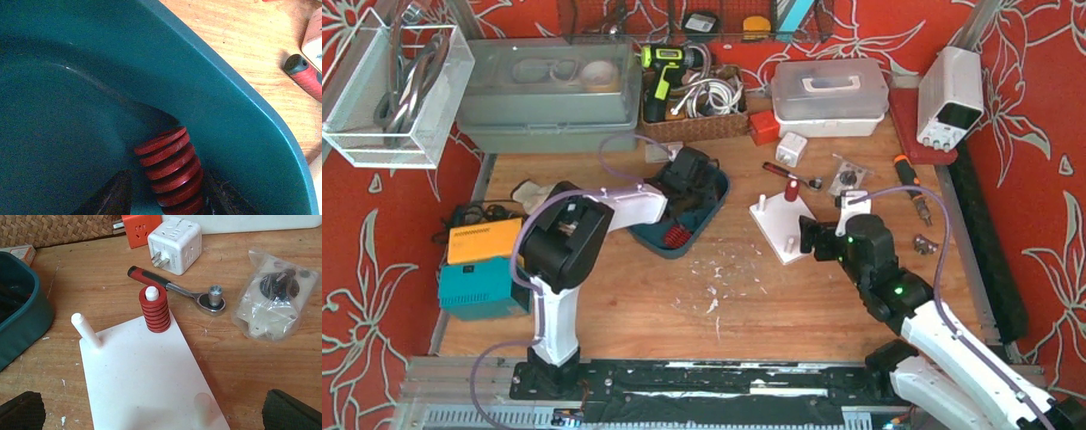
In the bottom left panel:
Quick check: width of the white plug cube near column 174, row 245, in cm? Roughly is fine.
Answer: ~8 cm.
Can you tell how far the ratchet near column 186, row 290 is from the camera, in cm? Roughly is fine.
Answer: ~32 cm.
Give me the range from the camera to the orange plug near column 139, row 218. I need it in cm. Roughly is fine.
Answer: ~36 cm.
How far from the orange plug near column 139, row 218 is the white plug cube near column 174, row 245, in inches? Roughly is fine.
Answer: ~4 in.
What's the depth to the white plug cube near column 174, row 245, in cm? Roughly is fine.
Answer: ~31 cm.
